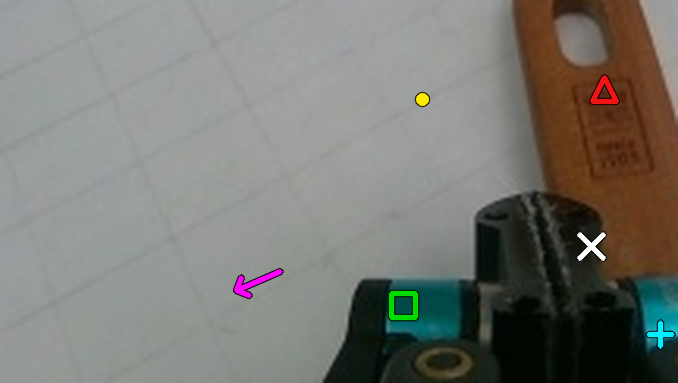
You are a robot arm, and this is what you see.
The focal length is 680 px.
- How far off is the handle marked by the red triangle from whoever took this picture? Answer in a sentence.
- Seen from the camera, the handle marked by the red triangle lies at a depth of 12.0 cm.
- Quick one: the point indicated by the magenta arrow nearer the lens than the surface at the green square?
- No
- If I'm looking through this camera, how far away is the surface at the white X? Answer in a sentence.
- Looking through the camera, the surface at the white X is about 7.7 cm away.
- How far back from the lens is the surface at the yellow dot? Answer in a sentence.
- The camera sees the surface at the yellow dot at a depth of 13.7 cm.
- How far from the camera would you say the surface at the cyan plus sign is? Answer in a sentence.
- The estimated depth of the surface at the cyan plus sign from the camera is 6.6 cm.
